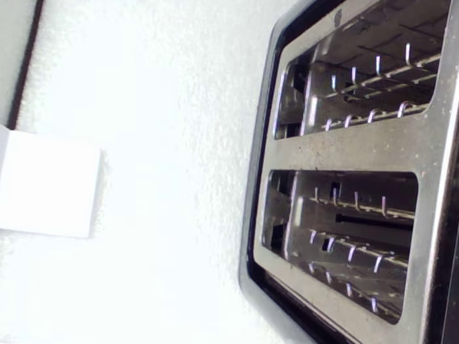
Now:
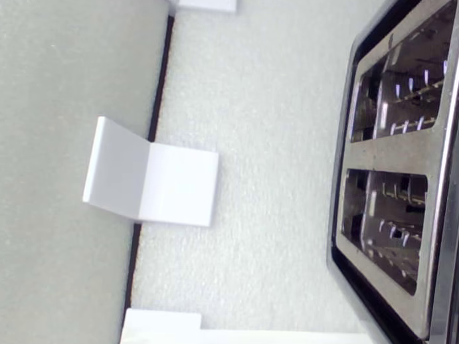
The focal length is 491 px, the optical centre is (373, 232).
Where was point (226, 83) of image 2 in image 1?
[112, 63]
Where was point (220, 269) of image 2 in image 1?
[101, 290]
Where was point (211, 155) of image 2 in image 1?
[92, 149]
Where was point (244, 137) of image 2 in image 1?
[134, 130]
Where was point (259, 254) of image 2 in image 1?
[153, 270]
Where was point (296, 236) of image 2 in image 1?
[200, 249]
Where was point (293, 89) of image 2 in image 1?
[196, 77]
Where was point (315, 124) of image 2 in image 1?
[223, 119]
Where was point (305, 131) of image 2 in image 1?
[210, 127]
